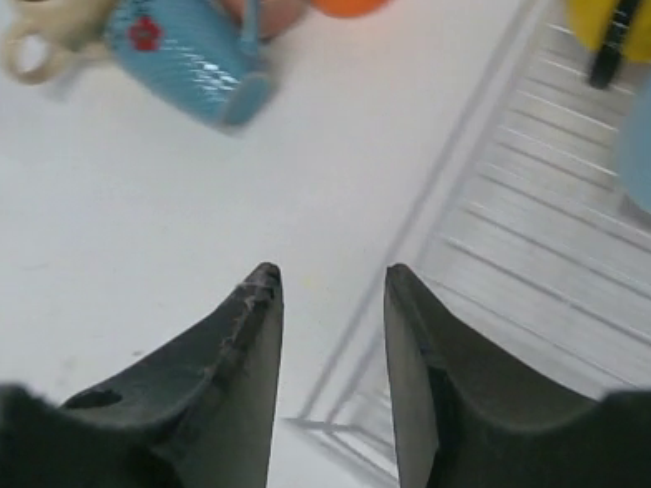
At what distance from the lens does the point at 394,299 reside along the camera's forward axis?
12.8cm

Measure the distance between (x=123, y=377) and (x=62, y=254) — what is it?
1.470 feet

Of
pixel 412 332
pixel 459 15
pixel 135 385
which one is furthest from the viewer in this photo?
pixel 459 15

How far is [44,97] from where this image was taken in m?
0.550

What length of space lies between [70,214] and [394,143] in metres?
0.258

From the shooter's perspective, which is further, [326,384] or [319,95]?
[319,95]

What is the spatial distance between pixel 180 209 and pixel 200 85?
0.097 meters

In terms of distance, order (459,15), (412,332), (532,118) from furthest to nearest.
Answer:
(459,15), (532,118), (412,332)

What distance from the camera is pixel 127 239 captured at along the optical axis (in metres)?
0.488

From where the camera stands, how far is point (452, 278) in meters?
0.420

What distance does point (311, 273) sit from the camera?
1.459 ft

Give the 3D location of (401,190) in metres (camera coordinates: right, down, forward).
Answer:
(0.052, -0.038, 0.446)

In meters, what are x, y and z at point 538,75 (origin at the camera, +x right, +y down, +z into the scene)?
(0.151, -0.119, 0.445)

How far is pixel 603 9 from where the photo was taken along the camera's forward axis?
353 millimetres

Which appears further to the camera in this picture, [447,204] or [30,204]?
[30,204]

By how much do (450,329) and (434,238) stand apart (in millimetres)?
332

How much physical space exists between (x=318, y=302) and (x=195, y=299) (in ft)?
0.294

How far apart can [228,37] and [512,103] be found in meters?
0.204

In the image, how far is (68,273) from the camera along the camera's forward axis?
0.493 metres

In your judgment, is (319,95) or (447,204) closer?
(447,204)

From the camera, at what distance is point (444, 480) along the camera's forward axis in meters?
0.074

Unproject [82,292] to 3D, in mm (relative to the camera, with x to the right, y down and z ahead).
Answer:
(-180, 36, 484)

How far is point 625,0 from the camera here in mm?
329
